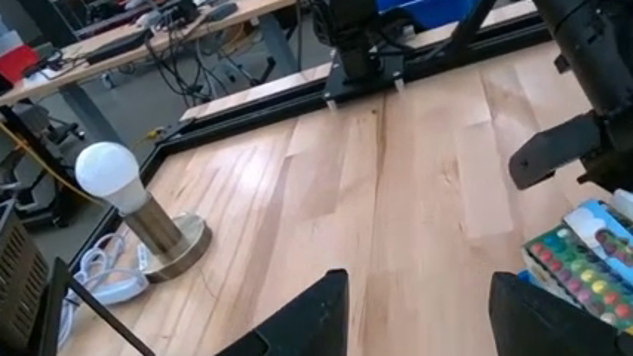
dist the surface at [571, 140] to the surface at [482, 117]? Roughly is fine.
32 cm.
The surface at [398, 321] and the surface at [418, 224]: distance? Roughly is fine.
11 cm.
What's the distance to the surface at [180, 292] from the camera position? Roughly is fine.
52 cm.
